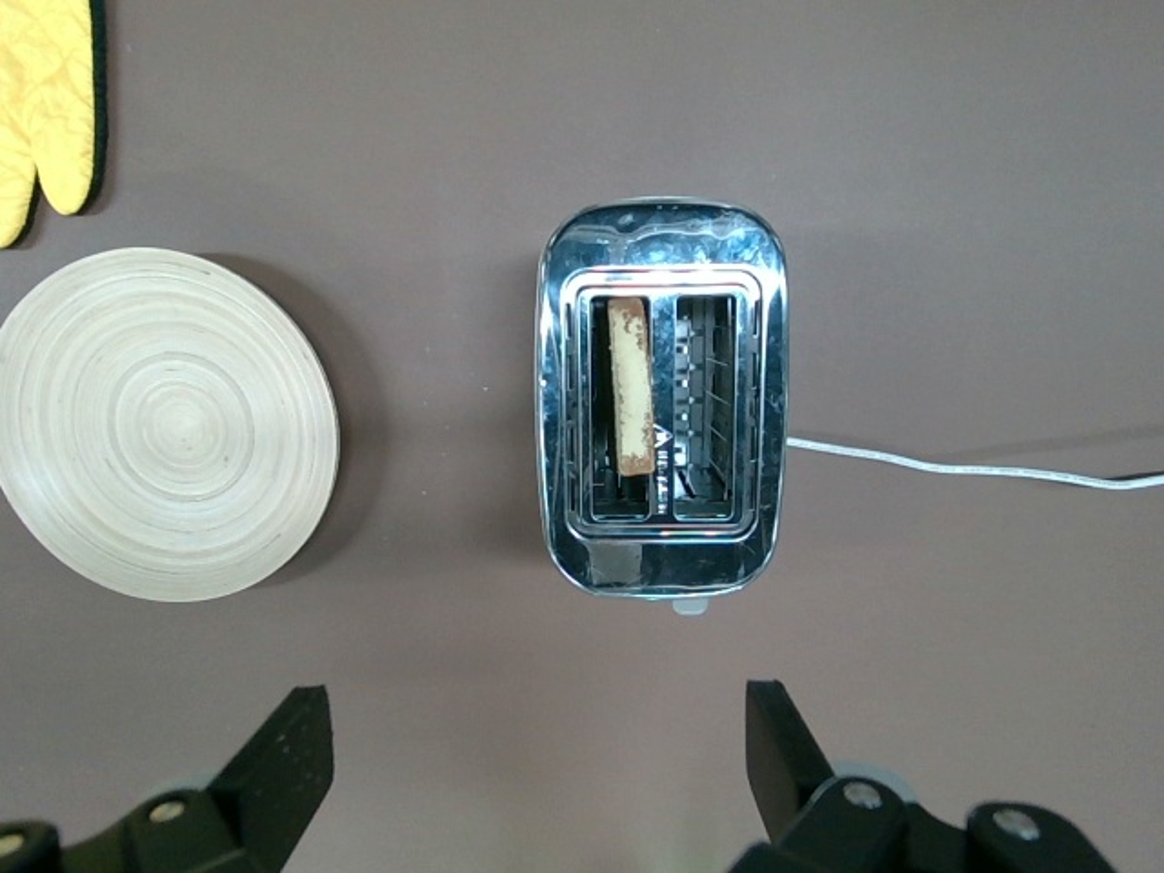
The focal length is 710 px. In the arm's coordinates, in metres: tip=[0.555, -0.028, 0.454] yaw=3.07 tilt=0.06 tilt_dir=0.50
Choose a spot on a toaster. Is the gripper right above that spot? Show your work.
Toaster: pixel (664, 448)
Going straight down, the gripper lands at: (588, 465)
Gap right in the picture ≈ 0.048 m
Gap up in the picture ≈ 0.011 m
Picture right, in the arm's axes = (cos(yaw), sin(yaw)) = (cos(3.07), sin(3.07)) = (-0.997, 0.072)
Picture up, in the arm's axes = (-sin(yaw), cos(yaw)) = (-0.072, -0.997)
Move = gap right · picture right + gap up · picture up = 0.048 · (-0.997, 0.072) + 0.011 · (-0.072, -0.997) = (-0.049, -0.008) m
Goal = tip + move = (0.555, -0.028) + (-0.049, -0.008) = (0.506, -0.036) m
Length of the move = √((-0.049)² + (-0.008)²) = 0.050 m
Lined up (within 0.02 m)? 0.050 ≥ 0.02, so no
